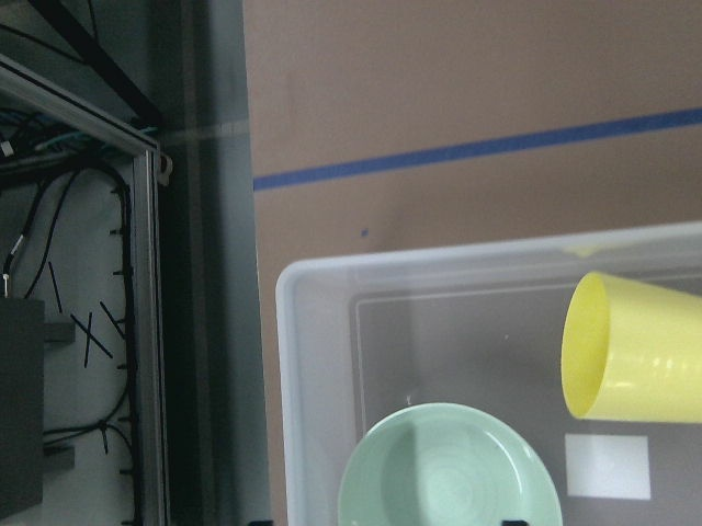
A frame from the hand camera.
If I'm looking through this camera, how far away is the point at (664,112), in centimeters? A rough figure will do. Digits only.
34
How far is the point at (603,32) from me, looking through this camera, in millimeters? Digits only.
360
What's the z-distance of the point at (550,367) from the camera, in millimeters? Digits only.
337
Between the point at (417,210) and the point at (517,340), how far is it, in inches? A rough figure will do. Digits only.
5
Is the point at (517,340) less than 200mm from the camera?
No
